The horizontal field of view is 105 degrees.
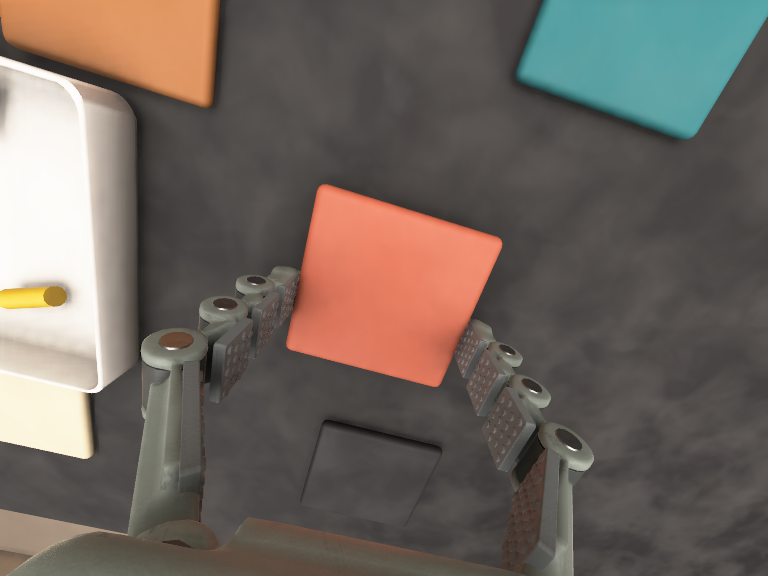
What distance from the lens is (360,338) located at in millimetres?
156

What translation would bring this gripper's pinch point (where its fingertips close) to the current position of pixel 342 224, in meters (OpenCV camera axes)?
(-0.017, -0.046, -0.014)

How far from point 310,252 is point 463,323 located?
0.084 meters

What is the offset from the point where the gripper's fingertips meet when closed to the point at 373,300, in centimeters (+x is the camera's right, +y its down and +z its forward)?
(-0.3, -1.1, 0.0)

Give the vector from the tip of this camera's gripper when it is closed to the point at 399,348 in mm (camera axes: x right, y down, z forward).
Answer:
(10, 15, 10)

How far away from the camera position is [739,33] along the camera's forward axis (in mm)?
122

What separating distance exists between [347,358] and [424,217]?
84 millimetres

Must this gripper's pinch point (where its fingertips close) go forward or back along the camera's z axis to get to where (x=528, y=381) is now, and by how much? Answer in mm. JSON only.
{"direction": "back", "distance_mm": 35}

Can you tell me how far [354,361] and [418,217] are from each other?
0.083 meters

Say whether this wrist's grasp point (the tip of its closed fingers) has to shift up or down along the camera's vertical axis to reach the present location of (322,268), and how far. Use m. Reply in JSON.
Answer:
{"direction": "up", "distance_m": 0.027}

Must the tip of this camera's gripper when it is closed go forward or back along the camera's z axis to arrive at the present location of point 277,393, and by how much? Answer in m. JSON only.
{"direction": "forward", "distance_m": 0.056}

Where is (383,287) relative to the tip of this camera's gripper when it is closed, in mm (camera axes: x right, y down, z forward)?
(2, -18, -3)

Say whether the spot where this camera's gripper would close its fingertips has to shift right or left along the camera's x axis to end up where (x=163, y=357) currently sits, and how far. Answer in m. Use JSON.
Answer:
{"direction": "left", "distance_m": 0.053}

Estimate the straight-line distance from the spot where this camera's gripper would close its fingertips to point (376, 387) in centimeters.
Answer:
7.2

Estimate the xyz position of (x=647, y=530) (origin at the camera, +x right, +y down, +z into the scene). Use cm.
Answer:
(22.0, 20.3, 24.7)

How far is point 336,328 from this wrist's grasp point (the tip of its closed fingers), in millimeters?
24

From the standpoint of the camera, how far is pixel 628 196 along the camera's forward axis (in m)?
0.153

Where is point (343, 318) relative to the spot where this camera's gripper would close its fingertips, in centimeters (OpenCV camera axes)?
(-1.9, -0.2, 0.4)

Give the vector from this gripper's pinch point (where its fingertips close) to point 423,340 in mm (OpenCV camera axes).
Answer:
(23, 10, 7)

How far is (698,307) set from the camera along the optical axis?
17.4 cm
